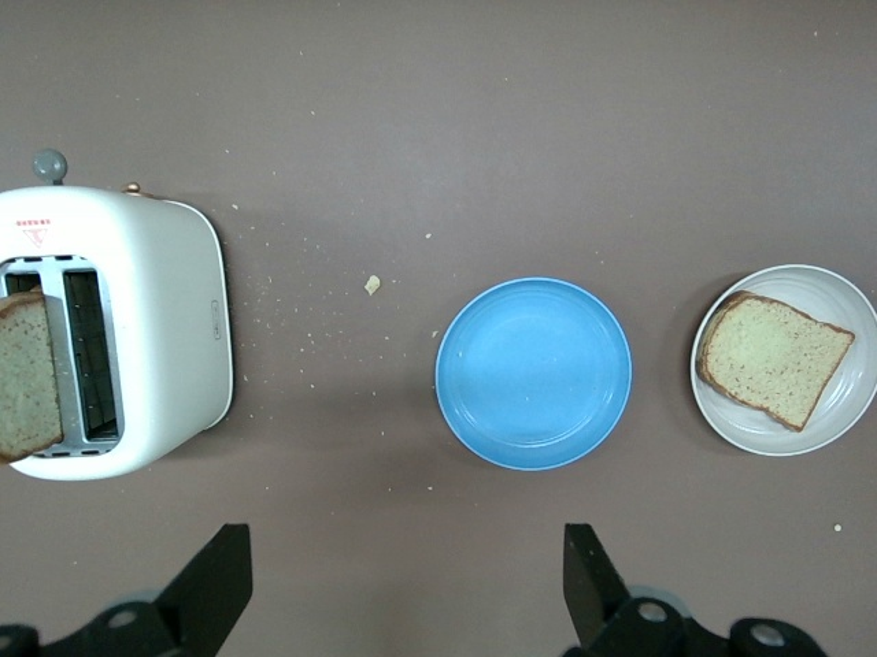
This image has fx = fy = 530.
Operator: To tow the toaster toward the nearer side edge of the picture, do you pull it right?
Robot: No.
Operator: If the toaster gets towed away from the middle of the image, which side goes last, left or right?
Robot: Right.
